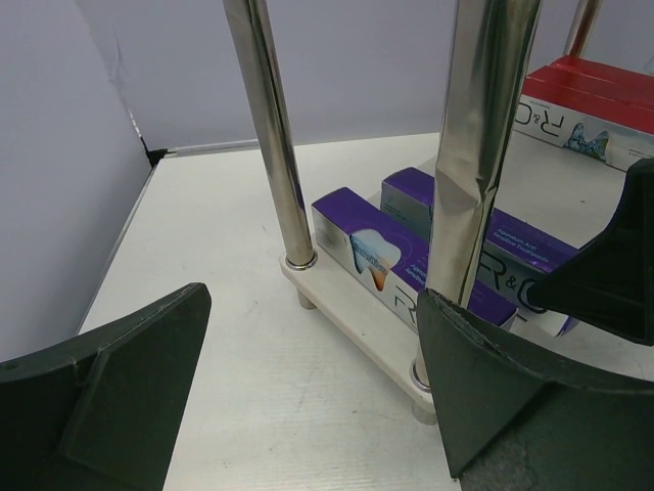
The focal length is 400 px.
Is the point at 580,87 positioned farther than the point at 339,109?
No

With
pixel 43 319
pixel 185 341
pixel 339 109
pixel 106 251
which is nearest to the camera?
pixel 185 341

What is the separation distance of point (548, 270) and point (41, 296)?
1.616 ft

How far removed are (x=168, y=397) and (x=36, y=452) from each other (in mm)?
51

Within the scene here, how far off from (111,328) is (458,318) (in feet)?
0.30

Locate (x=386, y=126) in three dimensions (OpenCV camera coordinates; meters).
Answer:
(0.102, -0.202, 0.656)

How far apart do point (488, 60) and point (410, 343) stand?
223mm

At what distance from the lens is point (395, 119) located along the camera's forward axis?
25.47 inches

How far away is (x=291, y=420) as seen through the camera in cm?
34.2

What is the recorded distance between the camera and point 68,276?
480 millimetres

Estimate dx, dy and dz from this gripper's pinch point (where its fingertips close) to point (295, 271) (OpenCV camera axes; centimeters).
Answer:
(-2.1, 0.3, 22.1)

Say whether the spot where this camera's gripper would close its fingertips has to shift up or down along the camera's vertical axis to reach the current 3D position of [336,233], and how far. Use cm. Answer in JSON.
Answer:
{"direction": "up", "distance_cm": 3.1}

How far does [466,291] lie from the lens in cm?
20.2

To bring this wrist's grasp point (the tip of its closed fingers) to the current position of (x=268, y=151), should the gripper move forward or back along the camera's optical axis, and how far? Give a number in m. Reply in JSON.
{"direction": "forward", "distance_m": 0.136}

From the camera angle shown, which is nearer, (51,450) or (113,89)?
(51,450)

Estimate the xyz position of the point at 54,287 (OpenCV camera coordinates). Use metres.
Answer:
(-0.310, 0.043, 0.457)

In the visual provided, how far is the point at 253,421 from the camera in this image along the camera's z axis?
34.4cm

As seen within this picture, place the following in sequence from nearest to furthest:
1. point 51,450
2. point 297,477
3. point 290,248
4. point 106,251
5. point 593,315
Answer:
point 51,450, point 593,315, point 297,477, point 290,248, point 106,251

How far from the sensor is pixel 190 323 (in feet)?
0.42

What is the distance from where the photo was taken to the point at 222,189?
0.59m

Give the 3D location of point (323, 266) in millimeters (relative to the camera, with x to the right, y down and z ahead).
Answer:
(-1, 15, 370)

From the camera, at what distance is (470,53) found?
0.13m

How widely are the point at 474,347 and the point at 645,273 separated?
0.17m

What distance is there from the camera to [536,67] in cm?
57.7

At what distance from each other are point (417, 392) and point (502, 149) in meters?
0.19

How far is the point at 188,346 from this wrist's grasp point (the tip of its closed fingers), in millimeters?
46
